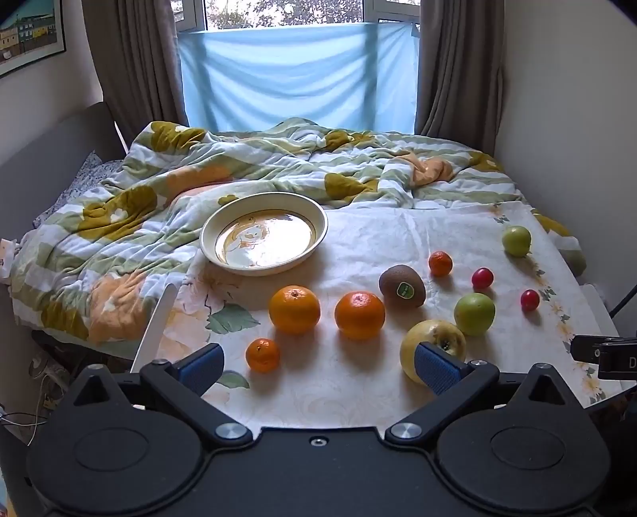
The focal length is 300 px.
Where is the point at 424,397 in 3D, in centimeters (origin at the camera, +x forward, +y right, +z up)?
(28.1, 11.2, -12.6)

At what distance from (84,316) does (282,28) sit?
1.545m

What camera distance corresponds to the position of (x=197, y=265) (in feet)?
1.395

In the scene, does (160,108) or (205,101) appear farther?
(205,101)

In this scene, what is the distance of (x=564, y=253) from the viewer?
0.572 meters

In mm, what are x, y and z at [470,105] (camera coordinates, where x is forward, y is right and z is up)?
(1214, 801, 911)

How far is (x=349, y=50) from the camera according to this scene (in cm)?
120.7

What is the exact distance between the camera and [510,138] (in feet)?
3.623

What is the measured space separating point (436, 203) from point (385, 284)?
65.8 cm

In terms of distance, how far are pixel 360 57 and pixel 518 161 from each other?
3.143ft

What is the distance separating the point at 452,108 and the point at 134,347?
1693mm

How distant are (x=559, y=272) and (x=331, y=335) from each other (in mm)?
411

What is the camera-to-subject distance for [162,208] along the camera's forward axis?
0.916m

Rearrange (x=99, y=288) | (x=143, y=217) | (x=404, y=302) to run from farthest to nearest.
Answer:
(x=143, y=217) → (x=99, y=288) → (x=404, y=302)

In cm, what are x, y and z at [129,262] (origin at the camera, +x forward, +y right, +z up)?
(73.1, -54.4, 4.6)

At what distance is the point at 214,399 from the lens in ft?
0.943

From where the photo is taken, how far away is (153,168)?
98.1cm

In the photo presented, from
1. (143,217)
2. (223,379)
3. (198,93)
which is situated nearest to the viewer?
(223,379)

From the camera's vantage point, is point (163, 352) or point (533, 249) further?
point (533, 249)

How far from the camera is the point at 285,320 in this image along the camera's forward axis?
321mm

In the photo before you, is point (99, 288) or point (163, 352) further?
point (99, 288)

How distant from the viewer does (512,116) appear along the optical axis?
1.031 metres

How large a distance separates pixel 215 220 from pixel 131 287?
394 millimetres
